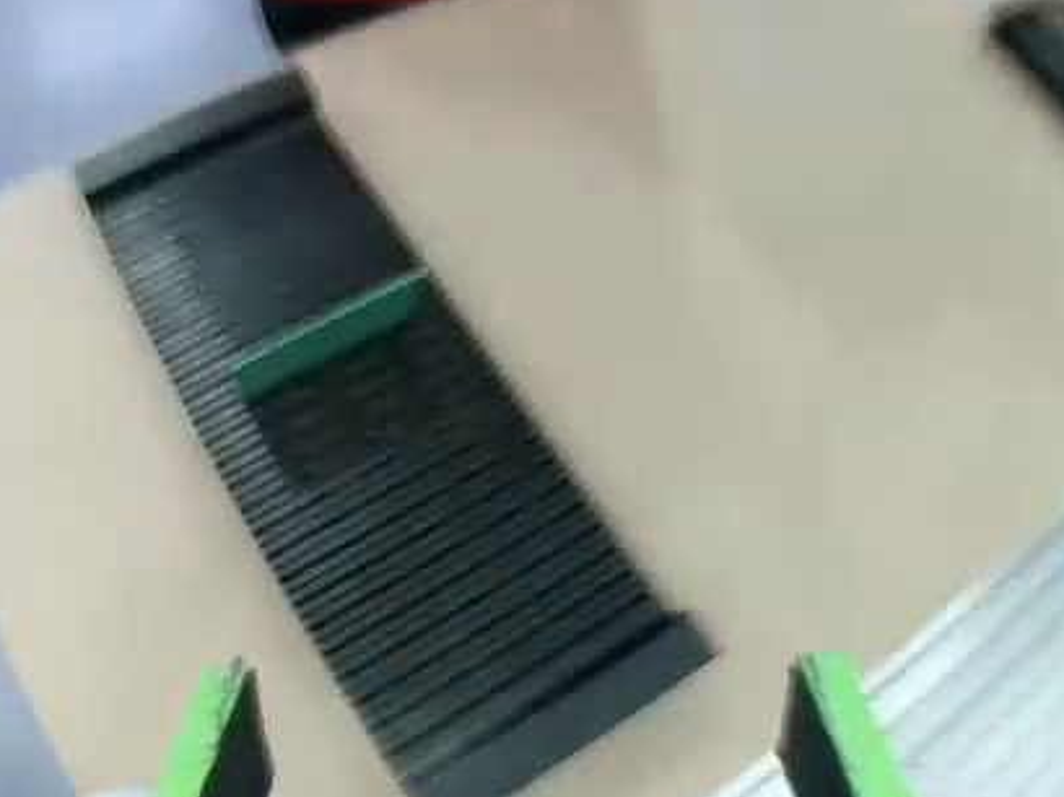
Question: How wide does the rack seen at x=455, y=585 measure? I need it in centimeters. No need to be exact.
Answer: 17

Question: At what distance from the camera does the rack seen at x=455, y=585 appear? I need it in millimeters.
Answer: 505

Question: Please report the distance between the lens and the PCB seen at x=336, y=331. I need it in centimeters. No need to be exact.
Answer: 53

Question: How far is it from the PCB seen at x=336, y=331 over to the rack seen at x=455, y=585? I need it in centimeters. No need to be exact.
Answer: 16

